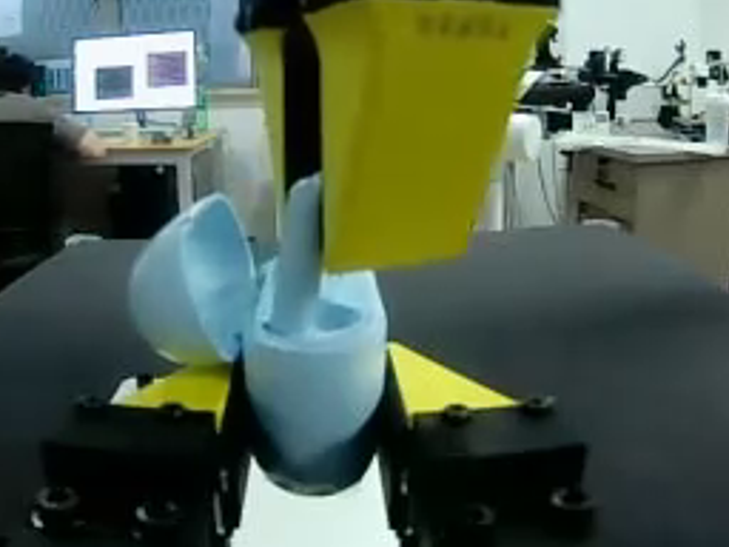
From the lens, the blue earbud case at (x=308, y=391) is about 4 inches away.
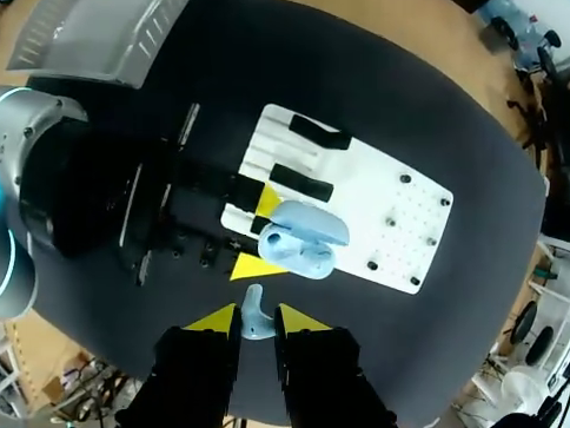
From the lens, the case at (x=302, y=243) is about 6 inches away.
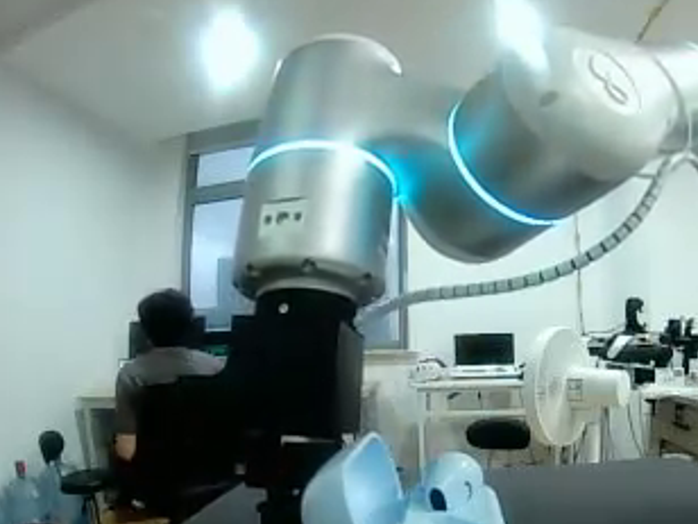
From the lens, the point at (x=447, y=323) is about 110 inches away.
